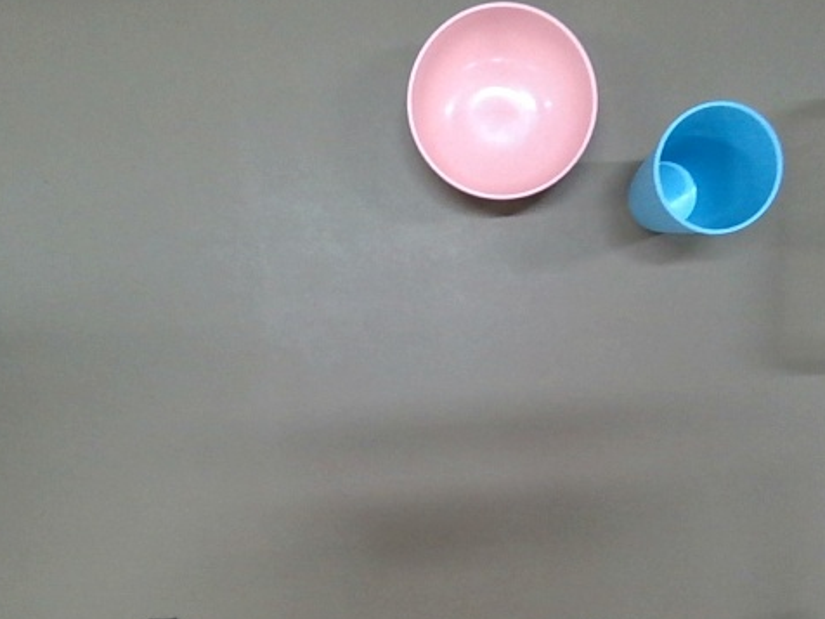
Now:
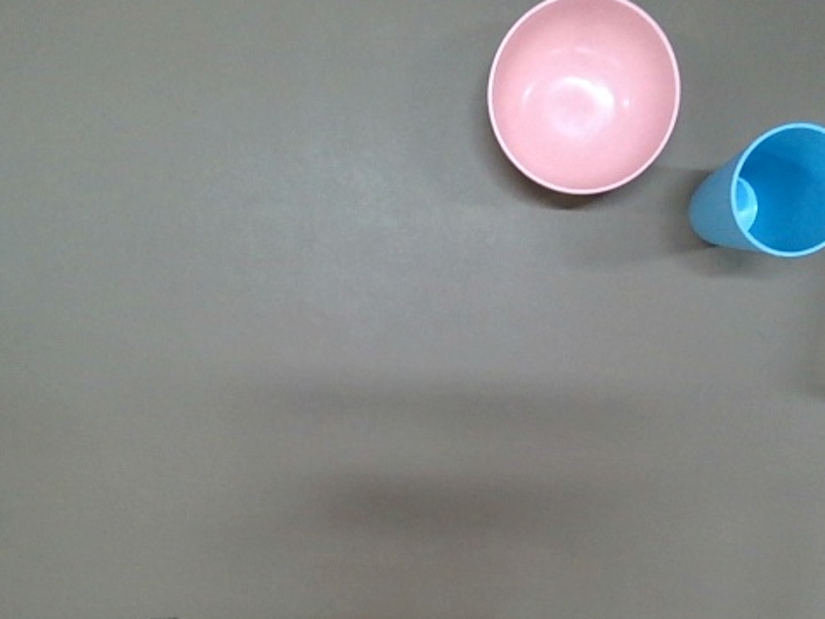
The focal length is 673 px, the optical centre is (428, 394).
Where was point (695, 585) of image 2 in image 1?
[689, 576]
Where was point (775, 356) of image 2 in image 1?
[736, 335]
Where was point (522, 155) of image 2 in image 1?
[452, 169]
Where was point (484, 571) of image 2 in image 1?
[472, 586]
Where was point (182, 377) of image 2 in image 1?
[150, 426]
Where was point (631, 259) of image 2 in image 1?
[577, 257]
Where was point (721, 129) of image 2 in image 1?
[649, 118]
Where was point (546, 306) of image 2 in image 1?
[499, 313]
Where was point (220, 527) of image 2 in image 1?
[204, 571]
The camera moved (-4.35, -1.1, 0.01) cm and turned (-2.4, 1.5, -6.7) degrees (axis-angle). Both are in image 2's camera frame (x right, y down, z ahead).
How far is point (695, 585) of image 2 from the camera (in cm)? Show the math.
In image 1: (689, 576)
Lens distortion: small
Corrected for the turn = (689, 576) rotated by (2.4, -1.5, 6.7) degrees = (645, 572)
Parallax in x = 645 - 695 = -50 px
Pixels from centre = 645 - 428 = 217 px
Depth = (focal length · move right - pixels from centre · move ahead) / parallax = (673 · (-4.35) - 217 · 0.01) / (-50) = (-2927.55 - 2.17) / (-50) = -2929.72 / (-50) = 58.6 cm
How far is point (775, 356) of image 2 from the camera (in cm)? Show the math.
In image 1: (736, 335)
Lens distortion: small
Corrected for the turn = (736, 335) rotated by (2.4, -1.5, 6.7) degrees = (722, 342)
Parallax in x = 722 - 775 = -53 px
Pixels from centre = 722 - 428 = 294 px
Depth = (focal length · move right - pixels from centre · move ahead) / parallax = (673 · (-4.35) - 294 · 0.01) / (-53) = (-2927.55 - 2.94) / (-53) = -2930.49 / (-53) = 55.3 cm
